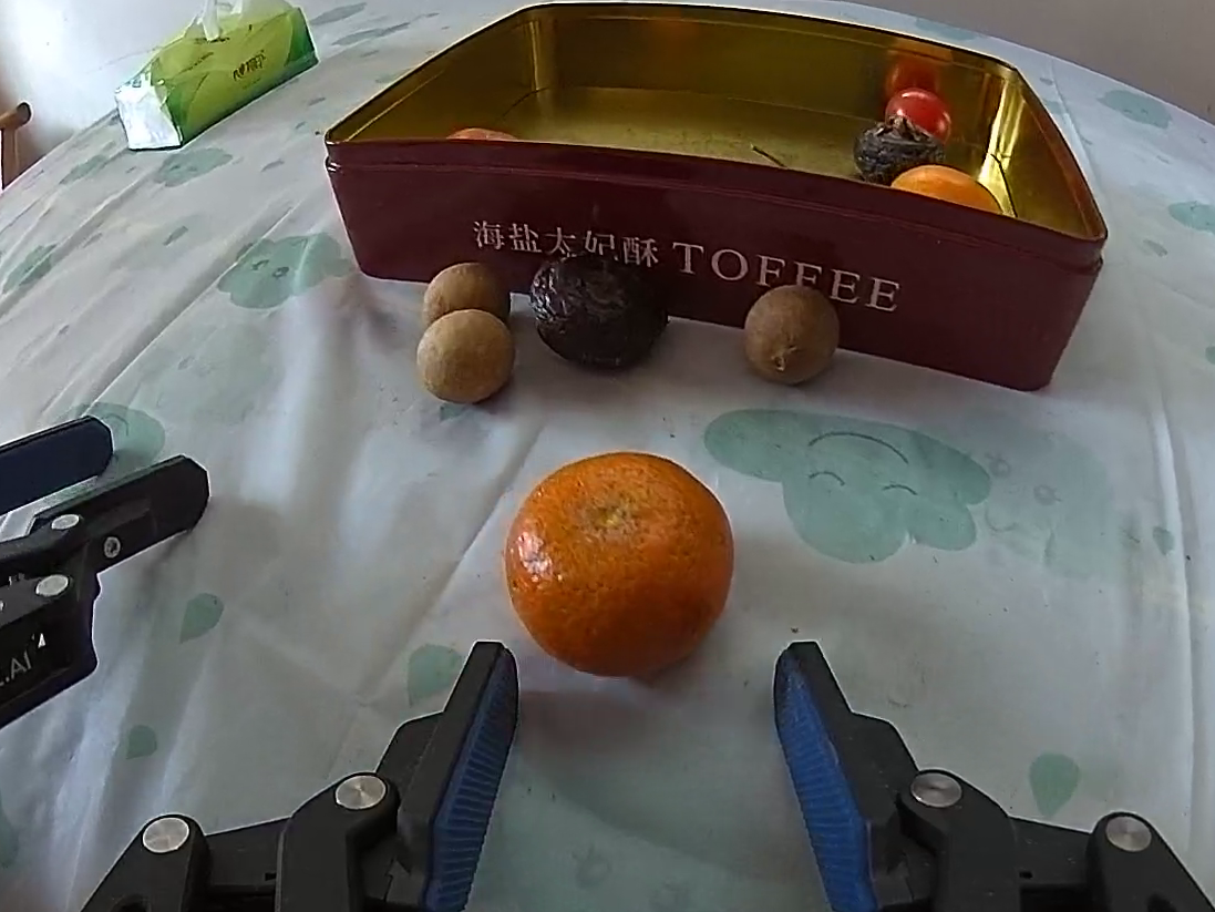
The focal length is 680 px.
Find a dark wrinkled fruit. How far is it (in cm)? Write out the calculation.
Pixel: (598, 310)
Edge pixels: (531, 292), (662, 332)
Apparent size = √((662 − 531)² + (332 − 292)²) = 137 px
Real size ≈ 3.5 cm
Distance from the camera = focal length × real size / apparent size = 680 × 3.5 / 137 = 17.4 cm
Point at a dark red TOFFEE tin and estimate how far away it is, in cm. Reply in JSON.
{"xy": [712, 266], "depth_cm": 17.6}
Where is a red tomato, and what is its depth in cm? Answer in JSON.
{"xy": [917, 111], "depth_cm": 24.3}
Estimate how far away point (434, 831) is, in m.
0.070
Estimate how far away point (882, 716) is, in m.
0.121
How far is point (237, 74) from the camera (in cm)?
34.0
